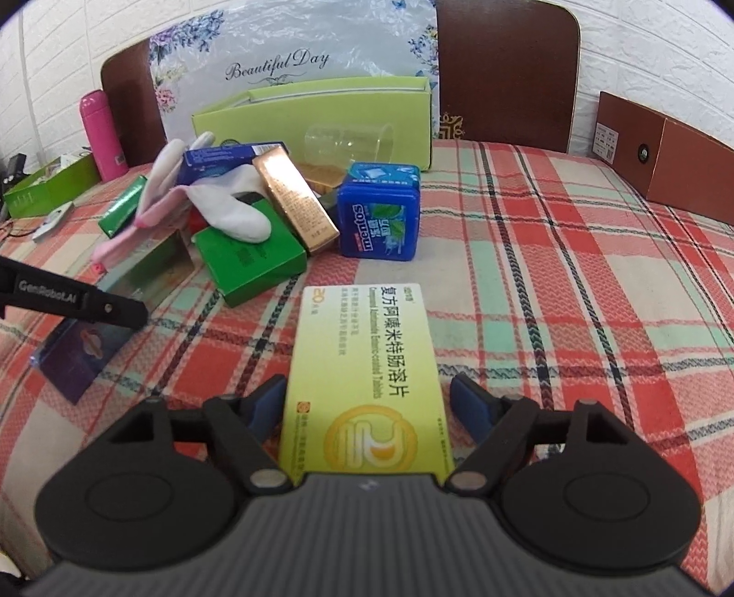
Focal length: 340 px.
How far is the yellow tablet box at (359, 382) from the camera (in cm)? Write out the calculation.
Actual size ≈ 5.9 cm
Edge pixels: (288, 383), (438, 382)
Apparent size = √((438 − 288)² + (383 − 382)²) = 150 px
Distance from the camera = focal length × actual size / apparent size = 340 × 5.9 / 150 = 13.4 cm
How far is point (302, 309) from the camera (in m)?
0.159
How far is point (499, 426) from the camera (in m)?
0.076
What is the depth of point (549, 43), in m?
0.329
